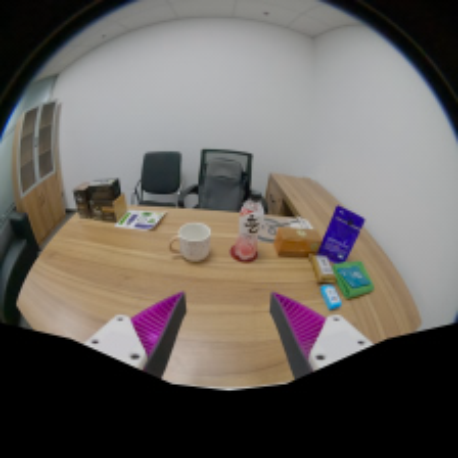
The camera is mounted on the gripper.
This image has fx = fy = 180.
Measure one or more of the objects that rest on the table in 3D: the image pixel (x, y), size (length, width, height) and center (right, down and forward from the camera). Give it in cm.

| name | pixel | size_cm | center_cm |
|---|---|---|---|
| small blue packet | [330, 295] | [7.9, 4.8, 2.3] | [29.2, 19.8, 42.4] |

